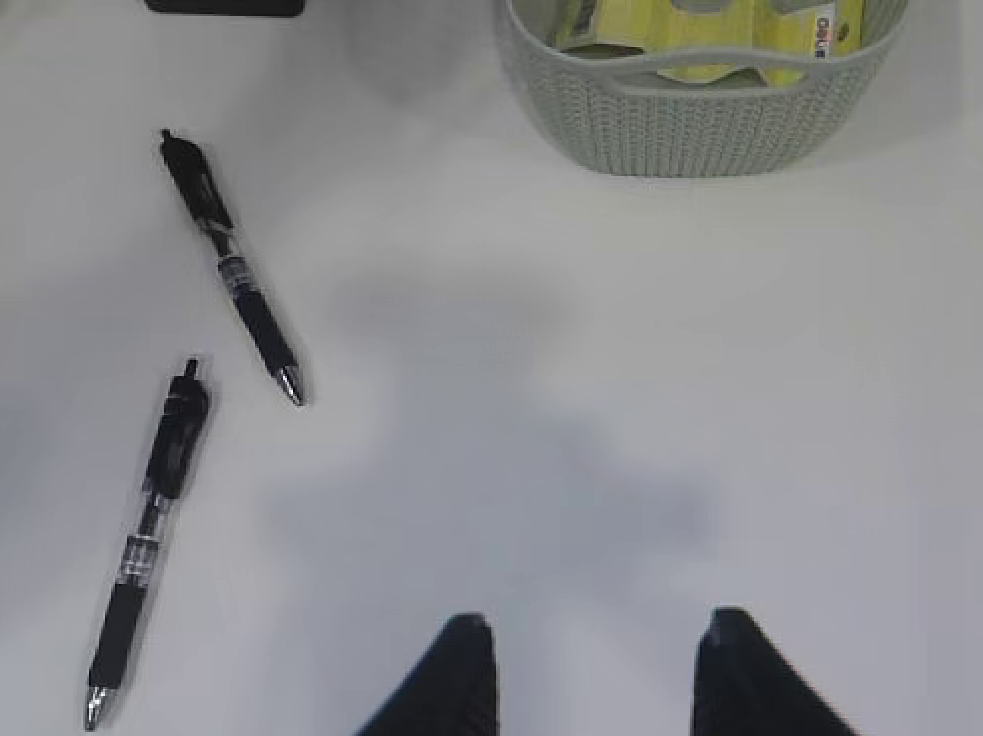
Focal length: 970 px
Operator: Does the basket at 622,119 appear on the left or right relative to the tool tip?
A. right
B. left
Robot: A. right
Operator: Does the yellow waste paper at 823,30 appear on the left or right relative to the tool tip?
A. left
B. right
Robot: B. right
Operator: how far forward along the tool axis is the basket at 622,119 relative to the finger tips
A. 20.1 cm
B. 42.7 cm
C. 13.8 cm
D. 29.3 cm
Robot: D. 29.3 cm
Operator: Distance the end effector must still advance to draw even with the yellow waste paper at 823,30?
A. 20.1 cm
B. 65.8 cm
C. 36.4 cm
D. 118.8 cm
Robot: C. 36.4 cm
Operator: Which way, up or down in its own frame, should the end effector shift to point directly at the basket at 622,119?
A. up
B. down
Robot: A. up
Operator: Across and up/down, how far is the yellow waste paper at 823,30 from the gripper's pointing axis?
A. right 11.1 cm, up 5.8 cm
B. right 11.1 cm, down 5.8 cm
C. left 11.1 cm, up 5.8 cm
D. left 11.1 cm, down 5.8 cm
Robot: A. right 11.1 cm, up 5.8 cm
